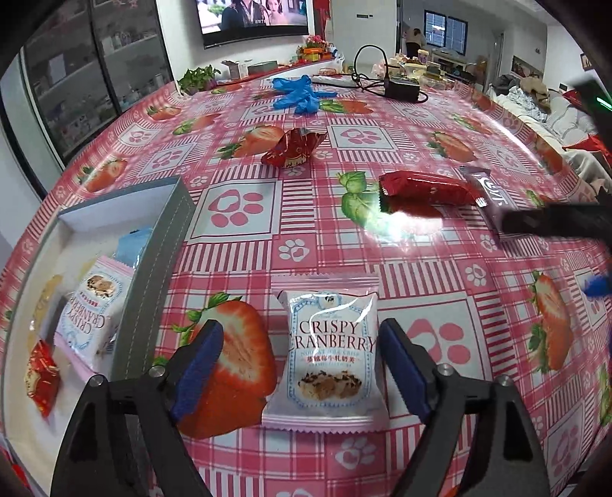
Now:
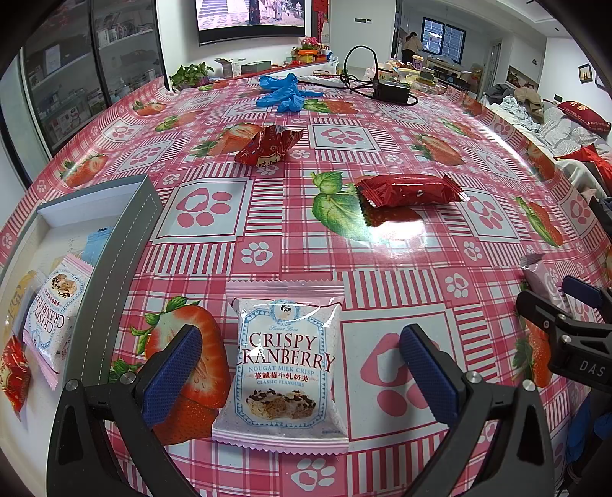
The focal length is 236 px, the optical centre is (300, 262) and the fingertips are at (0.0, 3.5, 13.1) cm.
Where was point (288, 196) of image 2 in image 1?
[317, 195]
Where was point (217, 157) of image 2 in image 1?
[243, 159]
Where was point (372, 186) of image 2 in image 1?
[394, 184]
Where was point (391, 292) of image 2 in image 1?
[419, 282]
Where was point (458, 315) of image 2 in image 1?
[478, 302]
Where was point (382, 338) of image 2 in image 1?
[413, 323]
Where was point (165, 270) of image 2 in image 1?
[204, 268]
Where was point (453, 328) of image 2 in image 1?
[474, 314]
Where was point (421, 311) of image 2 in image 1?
[445, 299]
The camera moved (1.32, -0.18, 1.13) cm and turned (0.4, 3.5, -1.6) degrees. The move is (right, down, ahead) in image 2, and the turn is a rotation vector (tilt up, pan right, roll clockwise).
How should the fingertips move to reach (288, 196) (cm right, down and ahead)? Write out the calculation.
In image 1: (317, 195)
Lens distortion: too large to triangulate
Depth by eye: about 17.3 cm
Right of the camera: about -0.9 cm
Down from the camera: about -5.0 cm
From the fingertips = (right, down, depth) - fingertips = (-0.9, -5.0, 17.3) - (0.0, 3.5, 13.1) = (-0.9, -8.5, 4.2) cm
Is that point where the fingertips would close? no
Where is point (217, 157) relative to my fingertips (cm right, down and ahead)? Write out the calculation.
In image 1: (243, 159)
Lens distortion: too large to triangulate
Depth by eye: about 21.1 cm
Right of the camera: about -8.4 cm
Down from the camera: about -10.6 cm
From the fingertips = (right, down, depth) - fingertips = (-8.4, -10.6, 21.1) - (0.0, 3.5, 13.1) = (-8.4, -14.1, 8.0) cm
Is that point where the fingertips would close? no
